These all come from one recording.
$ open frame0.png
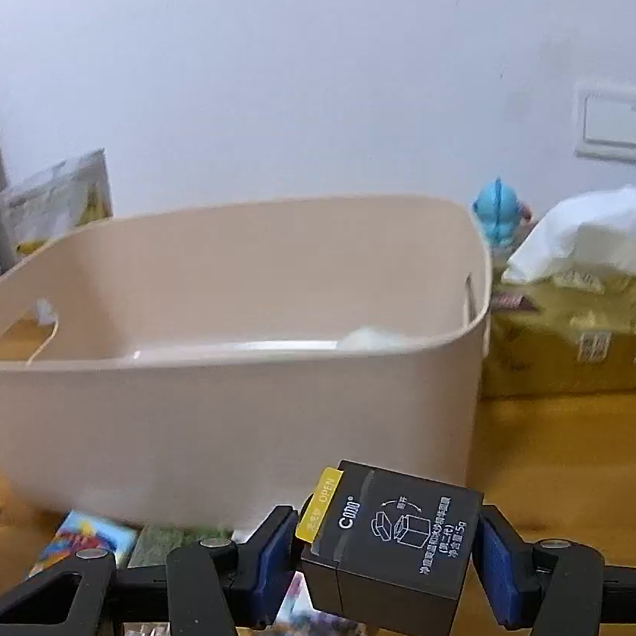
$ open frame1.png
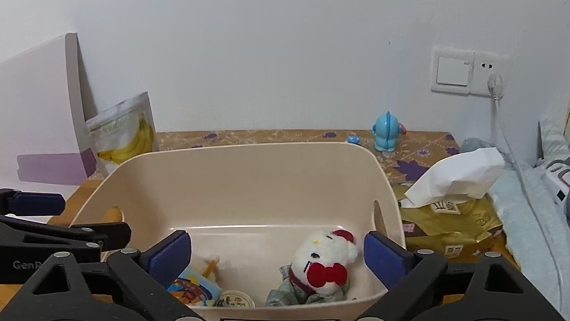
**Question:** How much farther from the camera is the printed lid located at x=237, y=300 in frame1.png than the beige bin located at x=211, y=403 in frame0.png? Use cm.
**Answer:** 6.1 cm

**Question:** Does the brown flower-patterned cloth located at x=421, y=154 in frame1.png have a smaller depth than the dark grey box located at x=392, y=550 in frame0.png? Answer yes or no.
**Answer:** no

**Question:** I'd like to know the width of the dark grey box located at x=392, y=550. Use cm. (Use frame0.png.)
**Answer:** about 3.4 cm

